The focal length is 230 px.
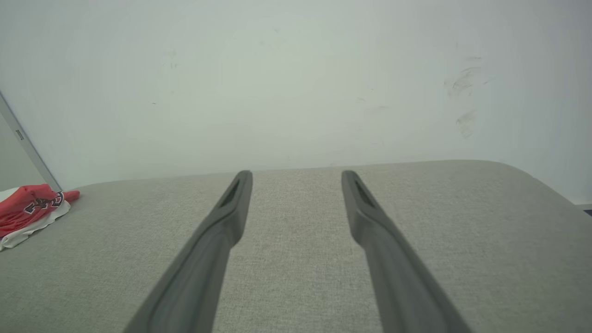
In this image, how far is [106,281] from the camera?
27.4cm

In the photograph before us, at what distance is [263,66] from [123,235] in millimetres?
484

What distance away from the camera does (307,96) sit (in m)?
0.611

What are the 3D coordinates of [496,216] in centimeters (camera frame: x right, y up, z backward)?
(26.4, -6.8, -28.6)

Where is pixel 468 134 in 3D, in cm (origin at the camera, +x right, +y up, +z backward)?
(46.5, 8.2, -59.4)

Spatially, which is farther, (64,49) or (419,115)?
(64,49)

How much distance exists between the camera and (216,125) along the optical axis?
685 mm

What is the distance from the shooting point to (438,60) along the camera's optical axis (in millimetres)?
529

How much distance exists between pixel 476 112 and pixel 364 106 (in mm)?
285

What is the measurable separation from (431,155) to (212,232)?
2.282ft

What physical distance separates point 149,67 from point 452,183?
0.796m

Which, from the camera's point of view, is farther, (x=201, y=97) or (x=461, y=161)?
(x=201, y=97)

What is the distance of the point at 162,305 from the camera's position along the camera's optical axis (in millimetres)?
54

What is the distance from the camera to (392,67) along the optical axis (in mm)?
551

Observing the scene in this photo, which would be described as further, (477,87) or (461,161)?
(477,87)

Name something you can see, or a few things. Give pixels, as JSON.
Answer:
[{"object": "garment", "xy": [30, 210]}]

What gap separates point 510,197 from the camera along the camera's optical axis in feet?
1.044

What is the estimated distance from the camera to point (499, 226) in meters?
0.272
